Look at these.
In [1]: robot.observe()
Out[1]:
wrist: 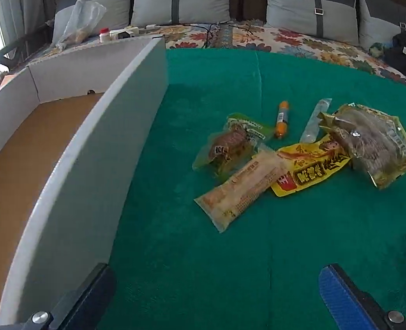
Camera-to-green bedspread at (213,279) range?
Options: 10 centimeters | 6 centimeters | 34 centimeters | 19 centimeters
19 centimeters
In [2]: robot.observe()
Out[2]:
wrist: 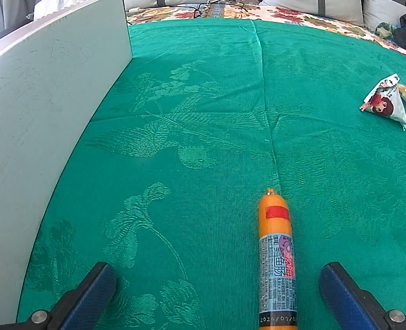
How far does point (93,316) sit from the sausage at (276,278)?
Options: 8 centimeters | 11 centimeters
8 centimeters
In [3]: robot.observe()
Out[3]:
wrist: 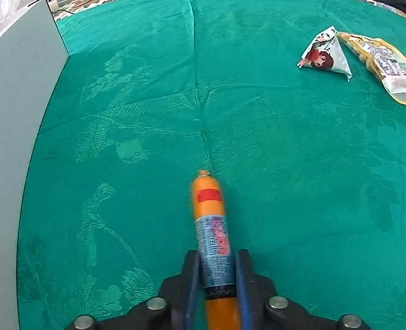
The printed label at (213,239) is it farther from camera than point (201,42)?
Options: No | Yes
No
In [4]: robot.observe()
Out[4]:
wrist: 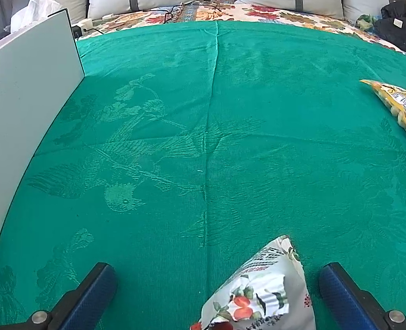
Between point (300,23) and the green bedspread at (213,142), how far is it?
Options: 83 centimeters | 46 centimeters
83 centimeters
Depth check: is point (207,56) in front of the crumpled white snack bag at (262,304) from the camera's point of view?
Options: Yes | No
No
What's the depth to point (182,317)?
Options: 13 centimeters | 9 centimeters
9 centimeters
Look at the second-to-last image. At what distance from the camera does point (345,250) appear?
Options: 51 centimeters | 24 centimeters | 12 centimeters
12 centimeters
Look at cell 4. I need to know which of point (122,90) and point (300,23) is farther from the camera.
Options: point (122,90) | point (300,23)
point (300,23)
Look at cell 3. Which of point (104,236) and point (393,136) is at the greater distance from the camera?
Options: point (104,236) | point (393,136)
point (393,136)
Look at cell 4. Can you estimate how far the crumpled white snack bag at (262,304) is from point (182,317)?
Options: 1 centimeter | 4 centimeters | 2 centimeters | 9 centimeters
4 centimeters
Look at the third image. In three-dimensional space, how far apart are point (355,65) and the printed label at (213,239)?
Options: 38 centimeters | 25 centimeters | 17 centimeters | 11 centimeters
25 centimeters
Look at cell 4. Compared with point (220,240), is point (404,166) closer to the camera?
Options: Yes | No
No
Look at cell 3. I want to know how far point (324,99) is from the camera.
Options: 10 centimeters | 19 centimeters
19 centimeters
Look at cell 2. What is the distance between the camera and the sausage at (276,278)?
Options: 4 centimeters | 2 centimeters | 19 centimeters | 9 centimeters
9 centimeters
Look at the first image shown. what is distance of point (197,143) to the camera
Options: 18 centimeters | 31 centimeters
31 centimeters
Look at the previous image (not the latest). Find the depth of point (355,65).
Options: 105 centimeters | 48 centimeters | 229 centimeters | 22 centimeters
22 centimeters
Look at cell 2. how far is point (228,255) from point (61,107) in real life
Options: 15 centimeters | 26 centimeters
15 centimeters
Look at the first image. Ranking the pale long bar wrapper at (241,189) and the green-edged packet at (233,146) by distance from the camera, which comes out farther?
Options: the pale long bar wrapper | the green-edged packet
the green-edged packet
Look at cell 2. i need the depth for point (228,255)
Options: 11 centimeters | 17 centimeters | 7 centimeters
11 centimeters
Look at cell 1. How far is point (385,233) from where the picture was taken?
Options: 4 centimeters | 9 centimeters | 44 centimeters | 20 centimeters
20 centimeters
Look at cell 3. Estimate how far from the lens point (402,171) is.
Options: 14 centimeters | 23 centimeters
14 centimeters
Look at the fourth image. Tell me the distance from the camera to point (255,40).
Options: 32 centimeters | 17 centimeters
32 centimeters
